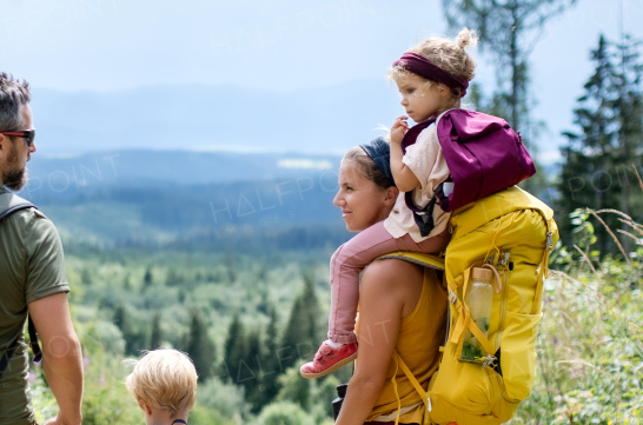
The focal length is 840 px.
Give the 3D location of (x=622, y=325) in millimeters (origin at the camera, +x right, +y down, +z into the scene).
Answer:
(2012, 788, 6012)

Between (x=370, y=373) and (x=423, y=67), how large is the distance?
2.90 feet

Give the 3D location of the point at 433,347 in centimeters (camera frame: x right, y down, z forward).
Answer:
(32, 40, 252)

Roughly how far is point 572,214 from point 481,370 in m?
4.11

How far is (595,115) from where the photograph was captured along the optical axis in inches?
1231

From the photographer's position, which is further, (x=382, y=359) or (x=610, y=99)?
(x=610, y=99)

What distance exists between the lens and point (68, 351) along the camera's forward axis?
2.38 m

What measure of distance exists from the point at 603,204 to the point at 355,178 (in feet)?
96.7

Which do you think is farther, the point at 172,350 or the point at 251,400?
the point at 251,400

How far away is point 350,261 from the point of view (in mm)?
2493

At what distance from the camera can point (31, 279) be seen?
7.80 feet

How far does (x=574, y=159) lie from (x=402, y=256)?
29829mm

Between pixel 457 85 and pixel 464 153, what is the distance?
30 cm

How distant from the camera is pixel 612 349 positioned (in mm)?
5725

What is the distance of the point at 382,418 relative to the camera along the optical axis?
8.09 feet

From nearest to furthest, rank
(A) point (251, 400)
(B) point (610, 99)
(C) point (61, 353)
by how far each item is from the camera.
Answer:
(C) point (61, 353) → (B) point (610, 99) → (A) point (251, 400)

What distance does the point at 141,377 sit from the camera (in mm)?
2578

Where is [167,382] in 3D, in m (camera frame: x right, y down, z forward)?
(-0.48, 0.53, 2.56)

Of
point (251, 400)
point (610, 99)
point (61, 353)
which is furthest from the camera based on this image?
point (251, 400)

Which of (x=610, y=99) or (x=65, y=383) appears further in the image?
(x=610, y=99)

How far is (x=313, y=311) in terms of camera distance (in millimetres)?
65491

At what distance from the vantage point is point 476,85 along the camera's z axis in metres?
28.9

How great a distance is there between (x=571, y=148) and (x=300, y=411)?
22.7 m
